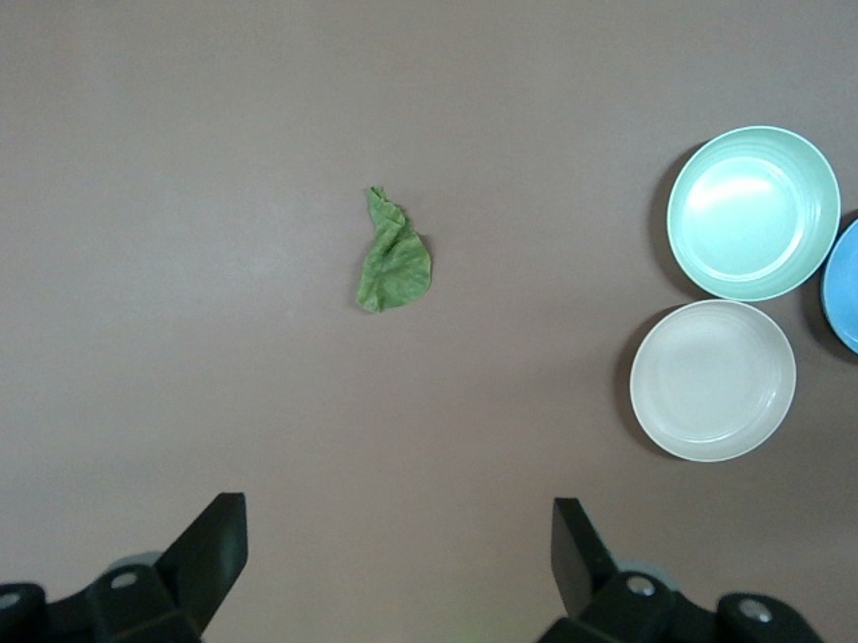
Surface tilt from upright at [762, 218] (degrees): 89
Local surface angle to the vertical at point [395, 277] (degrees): 71
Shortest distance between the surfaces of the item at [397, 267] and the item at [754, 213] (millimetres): 277
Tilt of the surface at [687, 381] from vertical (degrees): 90
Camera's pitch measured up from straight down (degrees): 6
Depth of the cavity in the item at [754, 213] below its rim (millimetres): 16
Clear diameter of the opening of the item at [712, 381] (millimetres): 182
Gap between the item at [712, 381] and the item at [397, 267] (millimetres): 260
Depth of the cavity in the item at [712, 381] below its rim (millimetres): 14
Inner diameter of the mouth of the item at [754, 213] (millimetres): 183
